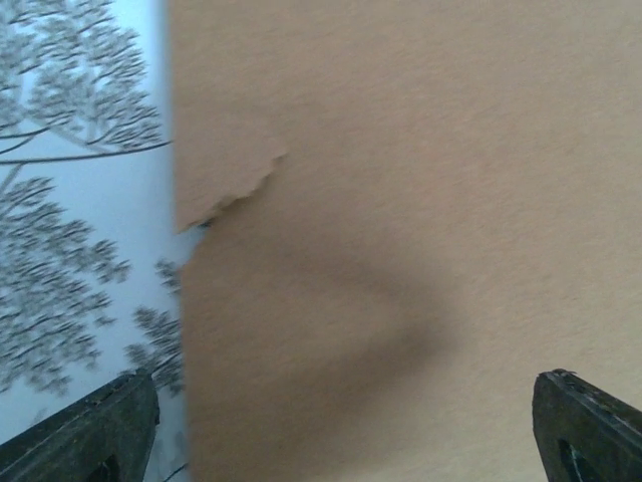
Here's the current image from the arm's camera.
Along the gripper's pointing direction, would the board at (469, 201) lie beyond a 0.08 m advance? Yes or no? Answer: No
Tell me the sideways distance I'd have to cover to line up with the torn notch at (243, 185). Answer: Left by 0.025 m
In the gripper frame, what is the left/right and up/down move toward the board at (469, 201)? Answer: Right by 0.036 m; up by 0.029 m
